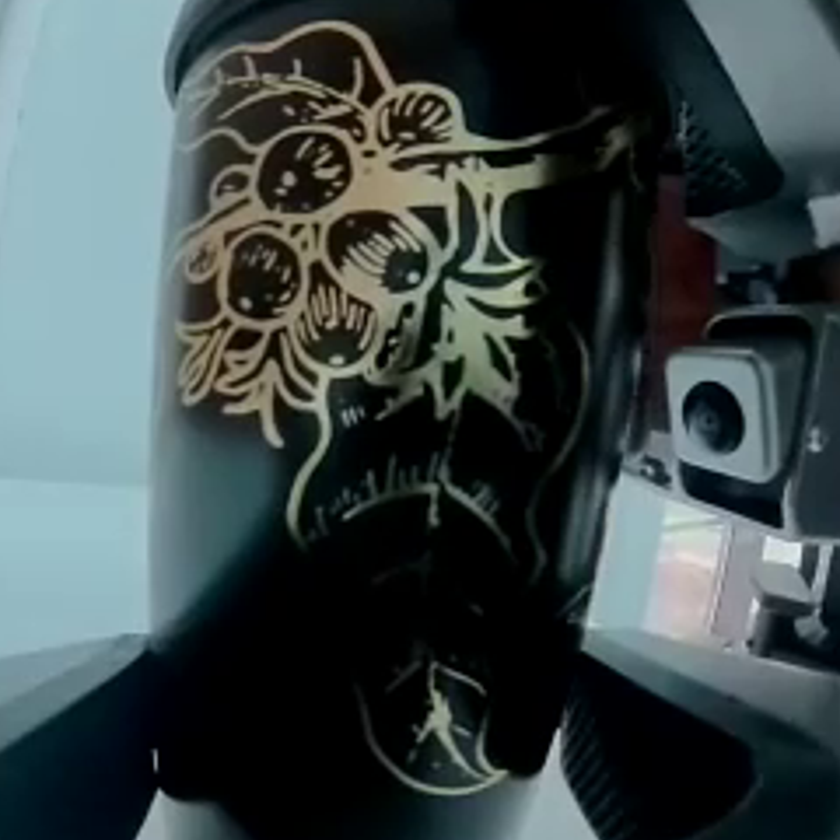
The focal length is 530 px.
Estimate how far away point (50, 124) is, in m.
0.471
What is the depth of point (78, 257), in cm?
49.3
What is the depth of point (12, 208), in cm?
46.6
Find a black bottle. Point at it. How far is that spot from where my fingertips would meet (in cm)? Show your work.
Where the fingertips would meet: at (385, 630), depth ≈ 11.0 cm
Black bottle: at (418, 117), depth ≈ 7.1 cm
Ahead = object depth - fingertip depth = 7.1 - 11.0 = -3.9 cm
Right of the fingertips ≈ 0.2 cm
Down from the fingertips ≈ -9.3 cm
Straight-line distance = sqrt(ahead^2 + right^2 + down^2) = sqrt((-3.9)^2 + 0.2^2 + (-9.3)^2) = 10.1 cm
